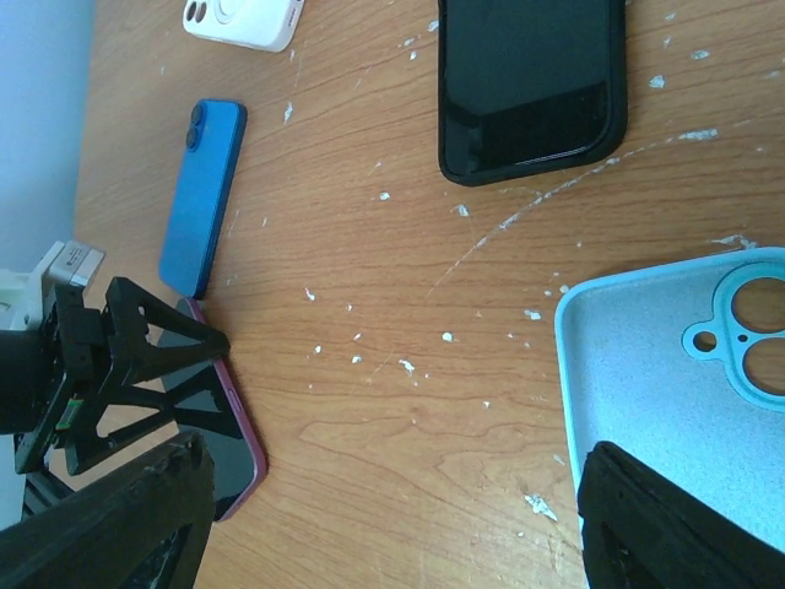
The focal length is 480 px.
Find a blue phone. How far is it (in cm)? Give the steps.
Pixel: (216, 128)
Endpoints: (180, 293), (222, 100)
Size in pixels = sqrt((222 - 180)^2 + (293 - 100)^2) = 198 px
Actual size: about 14.6 cm
Distance from the camera = focal length * actual size / size in pixels = 480 * 14.6 / 198 = 35.4 cm
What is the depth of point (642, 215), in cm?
16.3
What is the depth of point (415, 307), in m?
0.224
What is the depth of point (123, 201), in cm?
47.6
